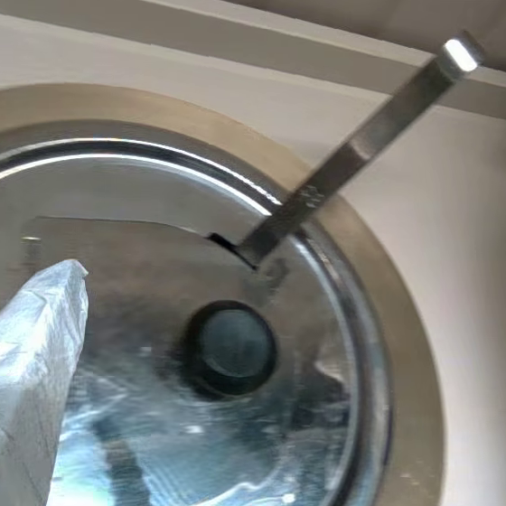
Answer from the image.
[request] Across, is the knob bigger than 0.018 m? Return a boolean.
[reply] True
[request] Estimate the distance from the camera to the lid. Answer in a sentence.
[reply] The image puts the lid at a depth of 0.227 m.
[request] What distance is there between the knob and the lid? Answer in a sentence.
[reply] As the crow flies, the knob to the lid is 0.068 m.
